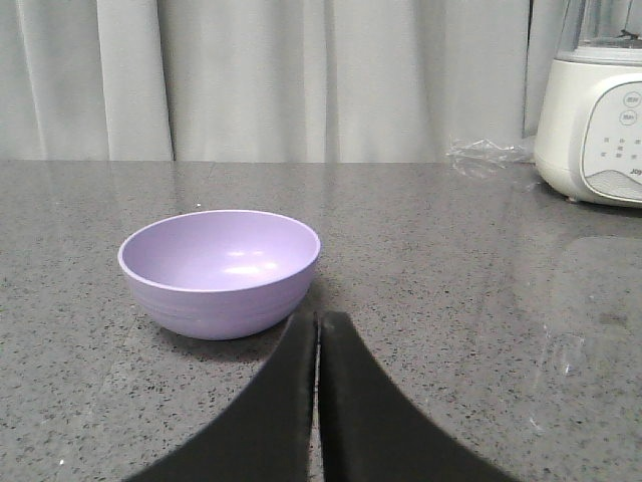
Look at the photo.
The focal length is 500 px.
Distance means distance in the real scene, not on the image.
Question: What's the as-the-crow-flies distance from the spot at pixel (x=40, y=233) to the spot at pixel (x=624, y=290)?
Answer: 21.3 inches

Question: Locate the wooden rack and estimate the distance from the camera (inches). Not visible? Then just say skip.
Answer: skip

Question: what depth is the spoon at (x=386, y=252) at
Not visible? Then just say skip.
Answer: skip

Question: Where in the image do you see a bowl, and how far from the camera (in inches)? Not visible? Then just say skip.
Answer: (x=219, y=270), 15.3 inches

